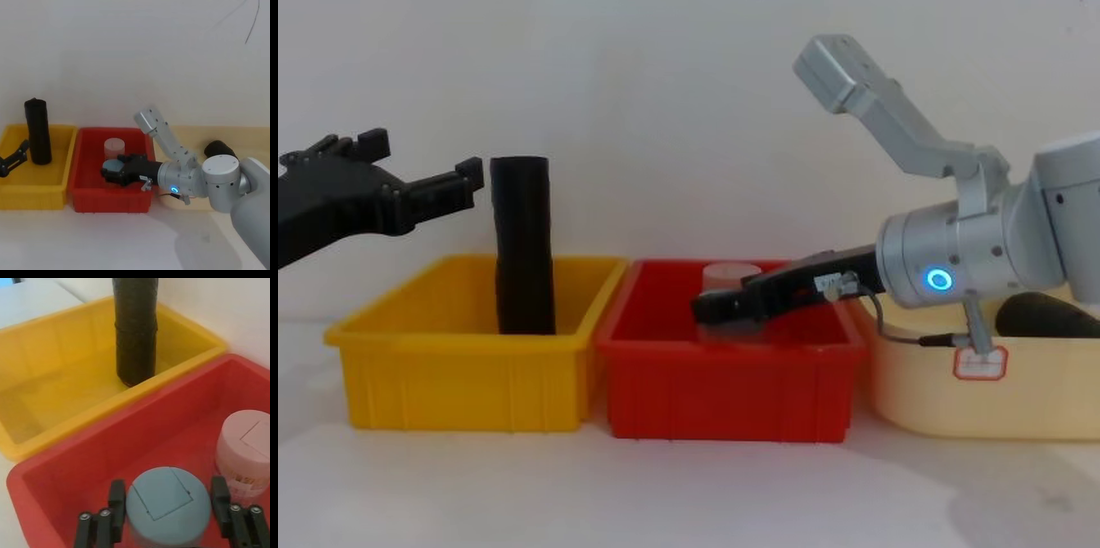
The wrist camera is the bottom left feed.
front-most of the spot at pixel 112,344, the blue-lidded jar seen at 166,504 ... the blue-lidded jar seen at 166,504
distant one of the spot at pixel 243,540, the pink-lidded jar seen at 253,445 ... the pink-lidded jar seen at 253,445
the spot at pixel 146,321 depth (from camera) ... 28.4 centimetres
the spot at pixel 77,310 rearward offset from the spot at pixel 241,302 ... 8.4 centimetres
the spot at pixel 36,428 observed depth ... 31.2 centimetres
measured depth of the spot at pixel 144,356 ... 31.1 centimetres
